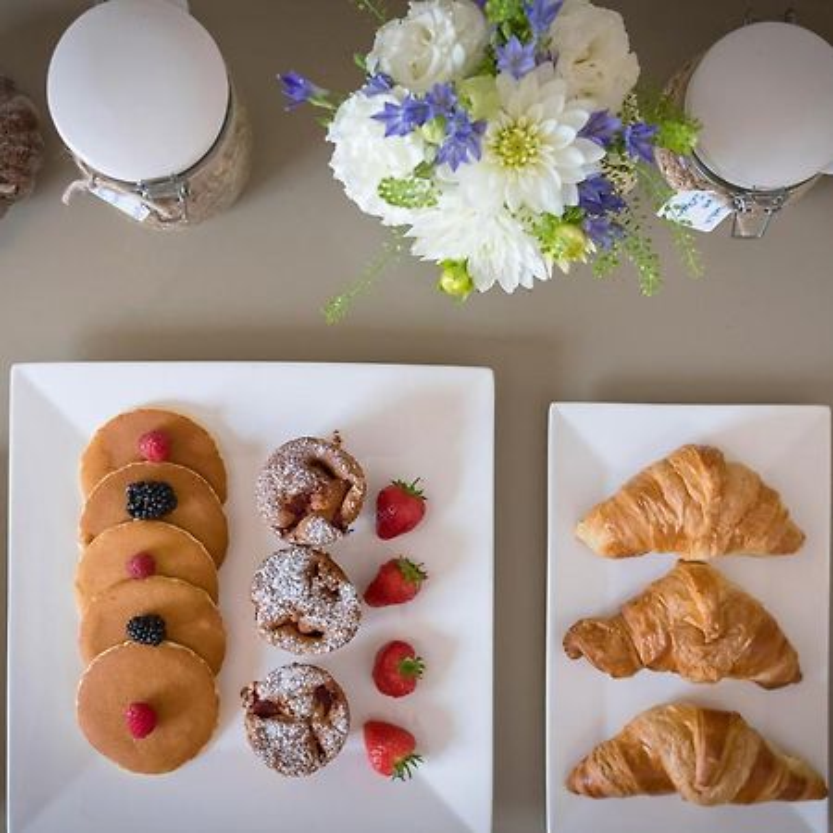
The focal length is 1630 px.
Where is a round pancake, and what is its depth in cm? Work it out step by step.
Location: (184, 515)
Endpoints: (89, 497), (224, 515)
Size in pixels = sqrt((224 - 89)^2 + (515 - 497)^2) = 136 px
Actual size ≈ 7.7 cm
Distance = focal length * actual size / size in pixels = 1630 * 7.7 / 136 = 92.3 cm
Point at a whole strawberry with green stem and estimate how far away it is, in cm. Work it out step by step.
Location: (398, 508)
Endpoints: (380, 537), (419, 478)
Size in pixels = sqrt((419 - 380)^2 + (537 - 478)^2) = 71 px
Actual size ≈ 4.0 cm
Distance = focal length * actual size / size in pixels = 1630 * 4.0 / 71 = 91.8 cm
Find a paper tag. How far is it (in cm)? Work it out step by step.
Location: (696, 210)
Endpoints: (659, 210), (732, 210)
Size in pixels = 732 - 659 = 73 px
Actual size ≈ 3.9 cm
Distance = focal length * actual size / size in pixels = 1630 * 3.9 / 73 = 87.1 cm
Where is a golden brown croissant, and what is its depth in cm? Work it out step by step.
Location: (695, 761)
Endpoints: (587, 756), (822, 780)
Size in pixels = sqrt((822 - 587)^2 + (780 - 756)^2) = 236 px
Actual size ≈ 13.4 cm
Distance = focal length * actual size / size in pixels = 1630 * 13.4 / 236 = 92.6 cm
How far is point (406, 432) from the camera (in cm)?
93.9
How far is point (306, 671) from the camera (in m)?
0.92
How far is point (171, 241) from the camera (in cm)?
95.2
